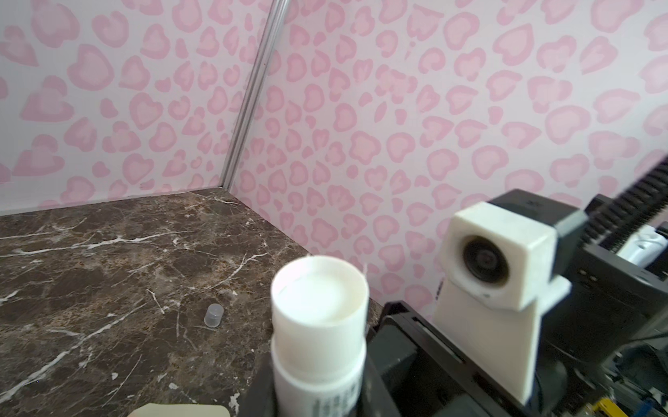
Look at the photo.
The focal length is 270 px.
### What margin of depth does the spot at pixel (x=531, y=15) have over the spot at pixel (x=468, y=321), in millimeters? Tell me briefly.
Roughly 449 mm farther from the camera.

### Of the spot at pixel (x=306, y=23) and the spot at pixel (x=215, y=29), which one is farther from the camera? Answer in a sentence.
That's the spot at pixel (x=306, y=23).

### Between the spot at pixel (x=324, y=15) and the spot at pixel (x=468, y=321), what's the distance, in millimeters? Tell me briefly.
Somewhere around 799 mm.

